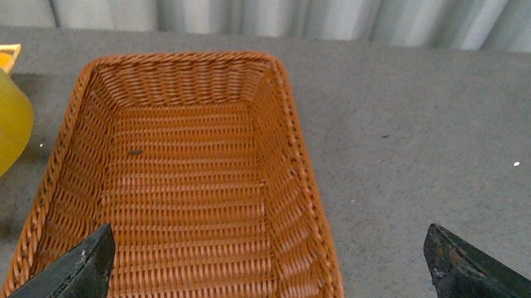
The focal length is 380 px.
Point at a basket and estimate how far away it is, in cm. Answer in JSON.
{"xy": [179, 151], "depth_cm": 43.0}
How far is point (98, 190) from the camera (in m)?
0.385
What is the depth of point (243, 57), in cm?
46.3
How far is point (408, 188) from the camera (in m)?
0.422
